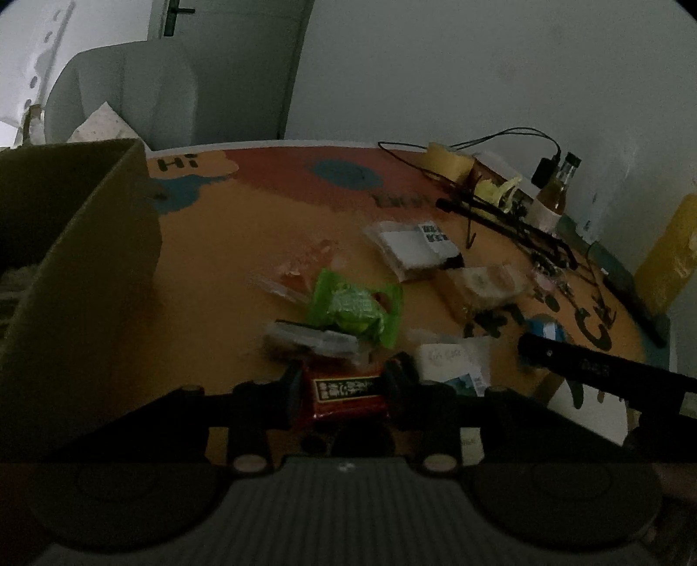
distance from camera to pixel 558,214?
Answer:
Roughly 0.407 meters.
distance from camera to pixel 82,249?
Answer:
Roughly 0.088 meters.
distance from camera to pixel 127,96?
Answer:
Roughly 0.641 meters.
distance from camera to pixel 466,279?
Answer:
Roughly 0.251 meters.
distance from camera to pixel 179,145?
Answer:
Roughly 0.747 meters.
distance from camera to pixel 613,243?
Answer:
Roughly 0.552 meters.
